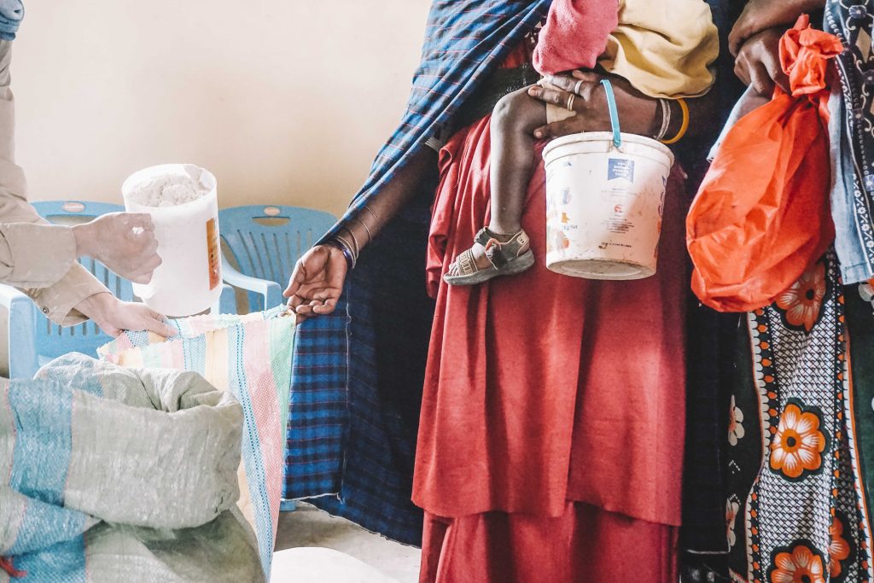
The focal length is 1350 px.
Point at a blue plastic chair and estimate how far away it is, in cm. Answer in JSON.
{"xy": [265, 255], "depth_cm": 356.7}
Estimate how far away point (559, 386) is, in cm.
204.9
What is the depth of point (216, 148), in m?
3.48
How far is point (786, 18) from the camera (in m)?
1.86
